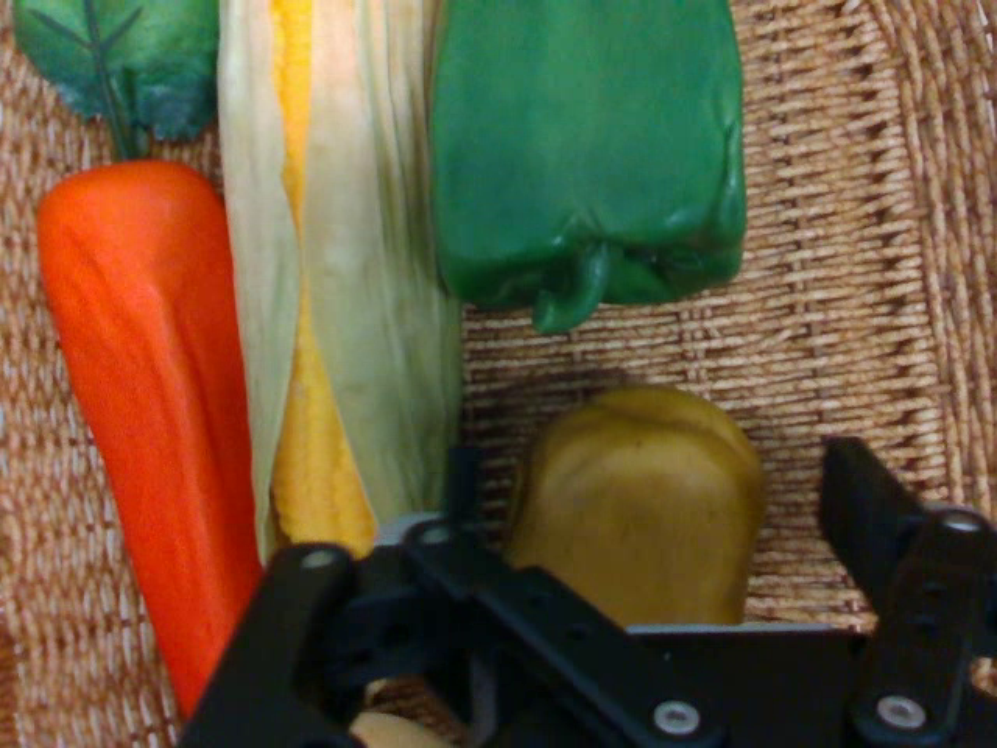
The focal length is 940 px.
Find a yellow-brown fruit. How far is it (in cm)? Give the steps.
Pixel: (641, 497)
Edges: (518, 480), (759, 530)
Size in the image = √((759 − 518)² + (530 − 480)²) = 246 px
Real size ≈ 5.0 cm
Depth = focal length × real size ÷ size in the image = 940 × 5.0 ÷ 246 = 19.1 cm
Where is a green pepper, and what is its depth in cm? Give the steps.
Pixel: (584, 148)
Edges: (432, 167), (742, 167)
Size in the image = 742 − 432 = 310 px
Real size ≈ 6.0 cm
Depth = focal length × real size ÷ size in the image = 940 × 6.0 ÷ 310 = 18.2 cm
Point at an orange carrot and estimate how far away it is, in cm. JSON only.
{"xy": [140, 405], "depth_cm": 20.7}
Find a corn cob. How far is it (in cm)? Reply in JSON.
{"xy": [337, 310], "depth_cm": 19.7}
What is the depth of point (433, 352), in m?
0.206
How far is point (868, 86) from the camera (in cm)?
22.8
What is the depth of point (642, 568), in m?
0.185
